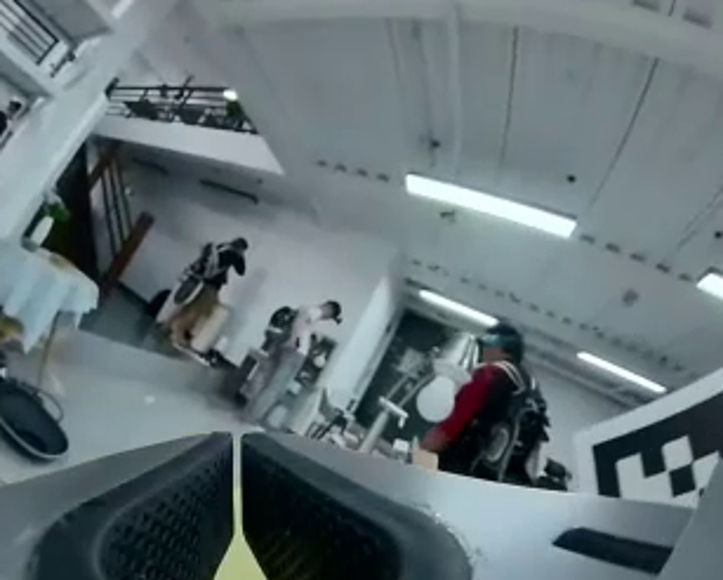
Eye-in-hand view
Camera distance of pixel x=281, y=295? 4.7 m.
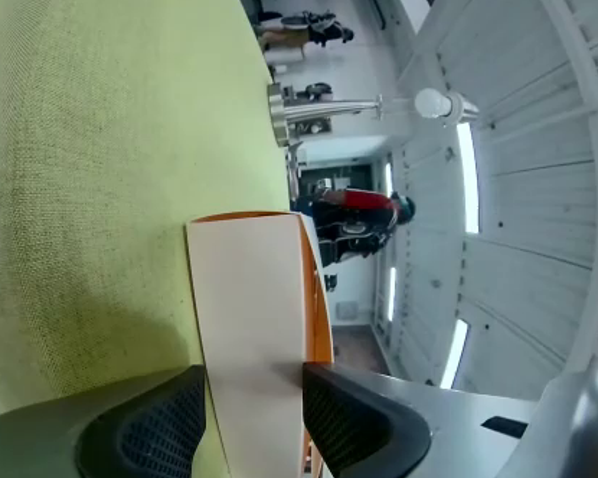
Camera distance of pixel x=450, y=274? 3.1 m.
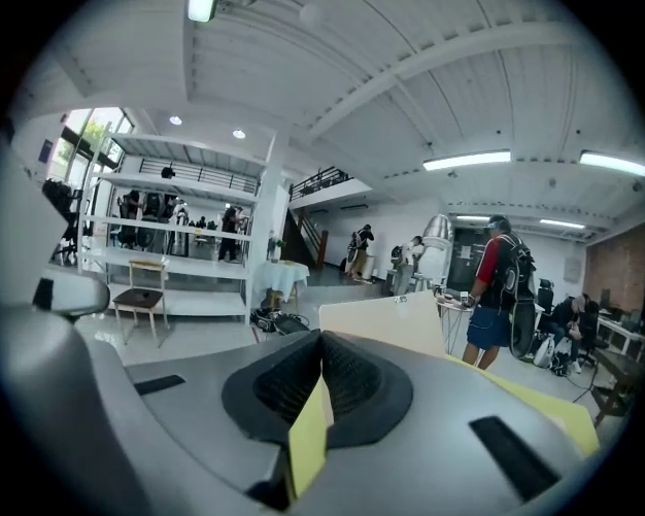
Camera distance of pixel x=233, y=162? 1.5 m.
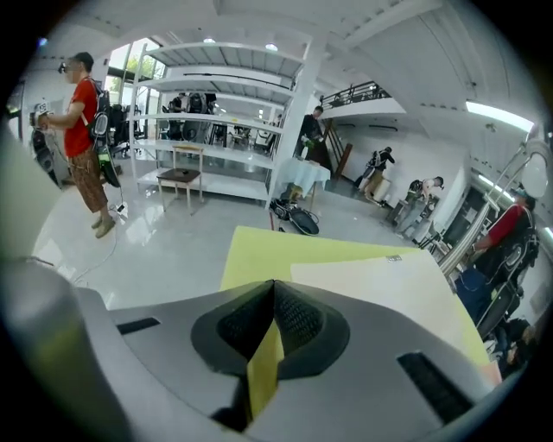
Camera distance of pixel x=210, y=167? 2.0 m.
